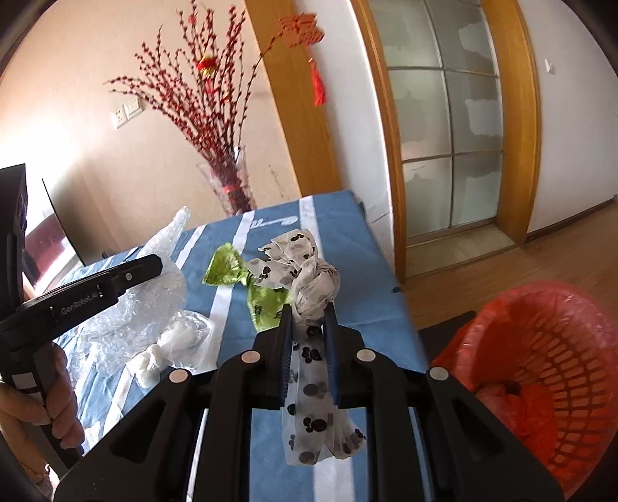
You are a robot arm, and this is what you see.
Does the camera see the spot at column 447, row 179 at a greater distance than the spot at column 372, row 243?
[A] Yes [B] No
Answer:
A
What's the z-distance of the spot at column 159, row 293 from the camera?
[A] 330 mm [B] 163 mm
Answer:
B
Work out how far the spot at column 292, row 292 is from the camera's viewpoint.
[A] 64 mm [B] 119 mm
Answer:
B
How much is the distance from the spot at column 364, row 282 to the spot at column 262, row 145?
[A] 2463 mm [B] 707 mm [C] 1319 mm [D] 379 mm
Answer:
B
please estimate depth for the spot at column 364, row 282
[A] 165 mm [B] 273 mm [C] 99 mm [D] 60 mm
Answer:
B
